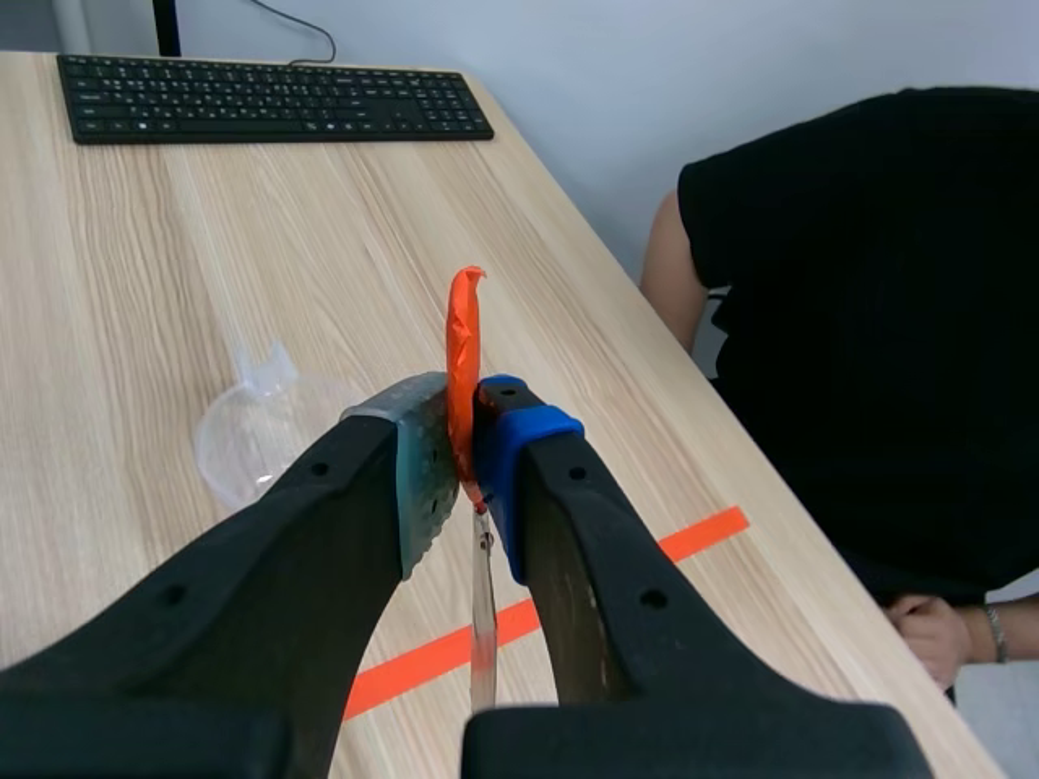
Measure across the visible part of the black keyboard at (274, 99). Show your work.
True size ≈ 40.4 cm
Opposite edges: (67, 99), (474, 99)
Apparent size = 474 - 67 = 407 px
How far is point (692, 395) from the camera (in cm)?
58.5
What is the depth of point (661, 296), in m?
0.725
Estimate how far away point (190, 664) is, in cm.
5.7
